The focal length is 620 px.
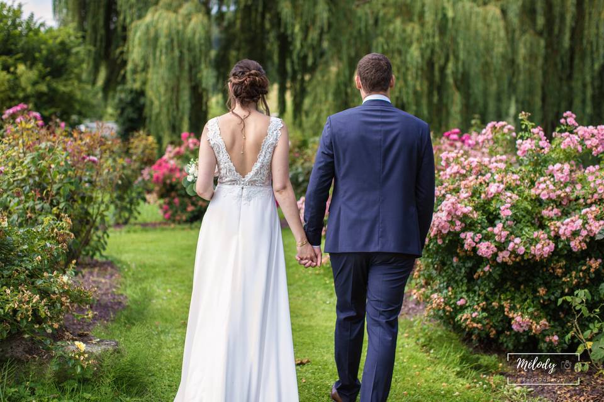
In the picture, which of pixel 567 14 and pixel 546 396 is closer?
pixel 546 396

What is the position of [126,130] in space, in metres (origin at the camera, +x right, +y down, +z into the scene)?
(-4.61, -1.86, 16.28)

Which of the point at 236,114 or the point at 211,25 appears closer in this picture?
the point at 236,114

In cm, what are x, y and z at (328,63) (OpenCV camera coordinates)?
(42, -221, 995)

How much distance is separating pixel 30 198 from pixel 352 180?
2.70 m

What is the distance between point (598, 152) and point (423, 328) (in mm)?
1754

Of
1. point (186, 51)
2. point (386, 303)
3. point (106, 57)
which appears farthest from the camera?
point (106, 57)

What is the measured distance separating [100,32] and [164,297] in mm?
7021

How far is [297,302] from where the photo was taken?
5.82m

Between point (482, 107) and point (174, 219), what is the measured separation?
544 cm

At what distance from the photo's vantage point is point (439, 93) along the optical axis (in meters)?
9.98

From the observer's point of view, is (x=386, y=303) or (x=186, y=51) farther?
(x=186, y=51)

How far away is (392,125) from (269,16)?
8.45 meters

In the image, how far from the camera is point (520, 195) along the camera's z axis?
406 cm

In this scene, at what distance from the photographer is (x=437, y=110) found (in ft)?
32.9

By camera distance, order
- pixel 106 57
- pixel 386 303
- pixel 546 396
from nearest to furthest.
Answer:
pixel 386 303
pixel 546 396
pixel 106 57

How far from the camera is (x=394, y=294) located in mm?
2959

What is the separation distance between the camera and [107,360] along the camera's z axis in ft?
11.1

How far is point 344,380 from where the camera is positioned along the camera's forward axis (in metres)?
3.25

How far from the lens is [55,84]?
1043 cm

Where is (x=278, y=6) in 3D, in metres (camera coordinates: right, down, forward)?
(-0.38, -3.11, 9.92)

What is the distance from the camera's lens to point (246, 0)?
10.4 metres

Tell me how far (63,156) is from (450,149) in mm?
3363
